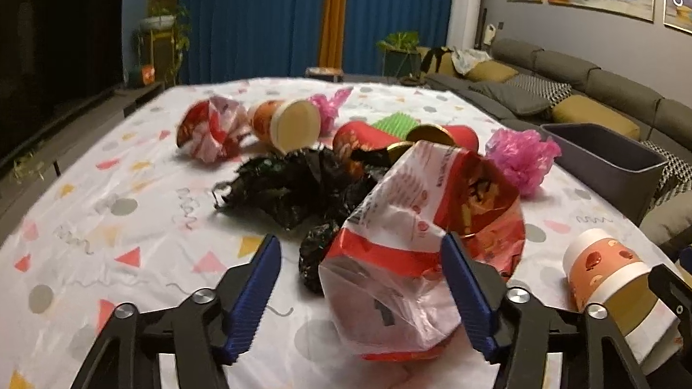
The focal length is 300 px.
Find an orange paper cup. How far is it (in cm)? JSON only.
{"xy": [285, 124], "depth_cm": 33.2}
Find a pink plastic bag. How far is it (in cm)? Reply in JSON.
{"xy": [213, 129], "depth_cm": 31.3}
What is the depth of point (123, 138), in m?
0.36
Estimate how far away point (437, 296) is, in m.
0.13
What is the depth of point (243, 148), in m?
0.37
